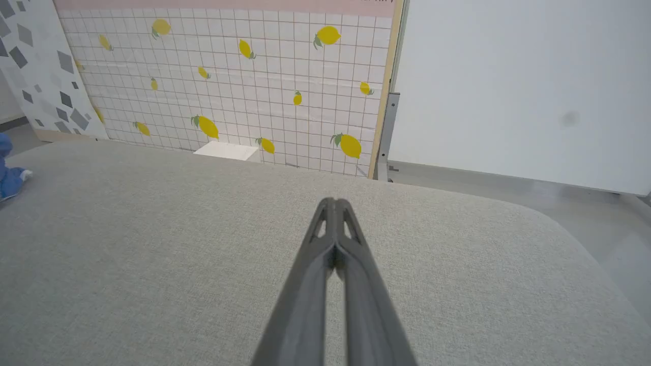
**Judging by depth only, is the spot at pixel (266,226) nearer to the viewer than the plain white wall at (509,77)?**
Yes.

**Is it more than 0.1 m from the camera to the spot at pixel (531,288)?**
Yes.

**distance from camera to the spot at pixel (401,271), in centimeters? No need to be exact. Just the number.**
27

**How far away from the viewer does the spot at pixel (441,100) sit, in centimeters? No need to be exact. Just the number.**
93

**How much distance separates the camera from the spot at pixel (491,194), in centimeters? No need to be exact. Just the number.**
104

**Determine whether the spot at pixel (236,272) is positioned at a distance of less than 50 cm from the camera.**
Yes.

